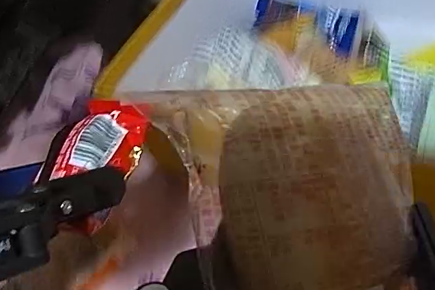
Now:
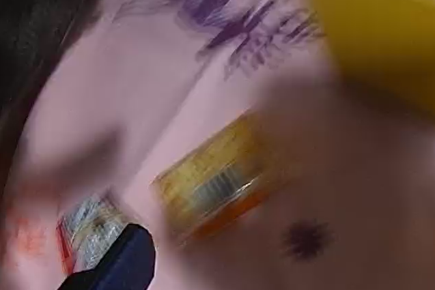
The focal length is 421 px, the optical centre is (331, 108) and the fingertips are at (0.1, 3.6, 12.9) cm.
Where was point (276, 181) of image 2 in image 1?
[123, 258]
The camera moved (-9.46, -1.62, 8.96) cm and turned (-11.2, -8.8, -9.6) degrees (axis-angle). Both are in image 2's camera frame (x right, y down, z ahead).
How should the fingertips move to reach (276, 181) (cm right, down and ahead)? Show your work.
Same point in image 1: (123, 258)
Lens distortion: too large to triangulate
Depth ~ 24.2 cm
Right of the camera = (x - centre x) * depth / focal length = (276 - 331) * 24.2 / 421 = -3.2 cm
Down from the camera = (y - centre y) * depth / focal length = (181 - 108) * 24.2 / 421 = 4.2 cm
Offset = (right, down, depth) - fingertips = (-3.2, 4.2, 24.2) - (0.1, 3.6, 12.9) = (-3.3, 0.6, 11.3) cm
If I closed now, would that point be between the fingertips? no
